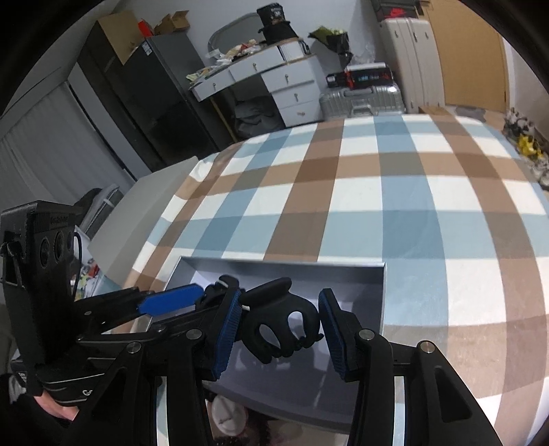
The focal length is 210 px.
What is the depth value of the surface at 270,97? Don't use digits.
One hundred fifty centimetres
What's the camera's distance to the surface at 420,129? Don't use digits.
Twenty-eight centimetres
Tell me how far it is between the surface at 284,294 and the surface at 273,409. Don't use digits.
Seven centimetres
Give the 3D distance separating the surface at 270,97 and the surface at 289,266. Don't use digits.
One hundred eighty-one centimetres
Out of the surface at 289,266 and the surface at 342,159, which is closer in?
The surface at 289,266
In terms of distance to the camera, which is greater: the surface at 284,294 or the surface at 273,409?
The surface at 284,294
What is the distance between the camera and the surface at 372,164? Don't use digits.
Twenty-seven centimetres
